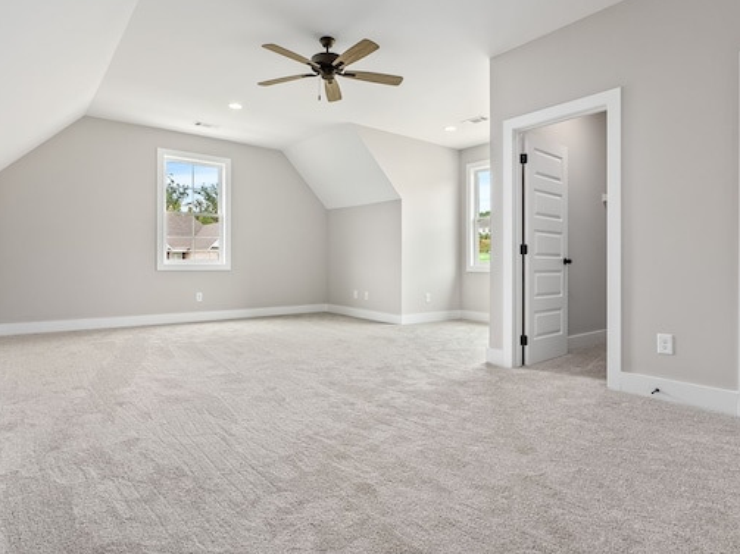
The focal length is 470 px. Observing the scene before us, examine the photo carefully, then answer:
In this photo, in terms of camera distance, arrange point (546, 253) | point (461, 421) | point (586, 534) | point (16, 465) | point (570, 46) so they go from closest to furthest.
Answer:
point (586, 534), point (16, 465), point (461, 421), point (570, 46), point (546, 253)

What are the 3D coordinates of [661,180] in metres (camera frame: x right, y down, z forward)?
(1.93, -0.65, 3.13)

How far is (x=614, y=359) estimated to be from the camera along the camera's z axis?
339cm

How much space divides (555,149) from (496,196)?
0.94 m

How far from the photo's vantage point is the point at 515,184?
4042 millimetres

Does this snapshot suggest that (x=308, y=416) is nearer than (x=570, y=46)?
Yes

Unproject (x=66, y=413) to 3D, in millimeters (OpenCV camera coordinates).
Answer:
(-1835, 828, 2859)

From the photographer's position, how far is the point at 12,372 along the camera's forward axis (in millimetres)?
3858

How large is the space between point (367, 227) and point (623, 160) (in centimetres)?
467

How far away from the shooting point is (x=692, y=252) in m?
2.99

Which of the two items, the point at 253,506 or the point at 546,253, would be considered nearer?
the point at 253,506

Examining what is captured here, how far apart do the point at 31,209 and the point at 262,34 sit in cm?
402

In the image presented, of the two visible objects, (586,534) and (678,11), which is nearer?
(586,534)

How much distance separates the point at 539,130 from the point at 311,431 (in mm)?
3589

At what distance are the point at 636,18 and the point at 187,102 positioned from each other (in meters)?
4.59

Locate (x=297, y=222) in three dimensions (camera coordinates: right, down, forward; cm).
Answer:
(-125, -94, 816)

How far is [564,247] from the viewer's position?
468cm

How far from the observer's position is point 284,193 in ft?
26.2

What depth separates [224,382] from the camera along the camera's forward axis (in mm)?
3631

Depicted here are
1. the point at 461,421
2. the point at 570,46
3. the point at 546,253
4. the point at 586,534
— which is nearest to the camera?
the point at 586,534

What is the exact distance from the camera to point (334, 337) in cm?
574

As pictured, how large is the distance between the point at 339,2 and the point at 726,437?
359cm

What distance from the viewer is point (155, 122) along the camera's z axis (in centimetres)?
639
